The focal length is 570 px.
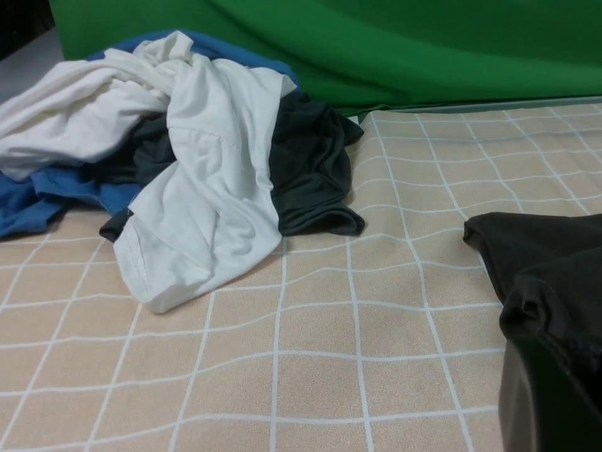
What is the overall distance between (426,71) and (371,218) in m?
0.244

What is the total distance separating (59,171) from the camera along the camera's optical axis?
0.501 metres

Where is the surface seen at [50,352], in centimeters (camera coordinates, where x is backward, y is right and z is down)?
(-35.2, -15.1, 7.7)

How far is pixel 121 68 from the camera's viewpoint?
497 millimetres

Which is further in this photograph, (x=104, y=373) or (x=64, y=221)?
(x=64, y=221)

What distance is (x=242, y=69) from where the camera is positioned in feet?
1.721

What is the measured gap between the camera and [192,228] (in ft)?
1.402

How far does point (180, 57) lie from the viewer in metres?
0.530

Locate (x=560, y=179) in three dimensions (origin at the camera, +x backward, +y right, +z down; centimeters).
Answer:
(-46.7, 21.9, -3.9)

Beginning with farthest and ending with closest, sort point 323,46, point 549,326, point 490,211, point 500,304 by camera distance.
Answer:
point 323,46
point 490,211
point 500,304
point 549,326

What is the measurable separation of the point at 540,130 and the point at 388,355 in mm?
338

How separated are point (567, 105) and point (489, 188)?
0.206 m

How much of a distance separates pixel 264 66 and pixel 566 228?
0.315m

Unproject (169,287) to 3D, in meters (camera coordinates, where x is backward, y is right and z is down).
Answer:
(-0.371, -0.085, 0.040)

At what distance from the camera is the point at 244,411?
0.981ft

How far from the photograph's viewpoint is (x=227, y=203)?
42.9 centimetres

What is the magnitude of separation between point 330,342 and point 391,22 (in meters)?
0.383

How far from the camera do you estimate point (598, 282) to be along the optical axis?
31.4cm

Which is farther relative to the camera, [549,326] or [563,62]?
[563,62]

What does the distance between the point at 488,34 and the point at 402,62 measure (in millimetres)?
92

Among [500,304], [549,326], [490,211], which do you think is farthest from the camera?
[490,211]

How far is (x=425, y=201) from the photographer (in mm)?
456

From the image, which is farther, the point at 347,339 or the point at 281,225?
the point at 281,225
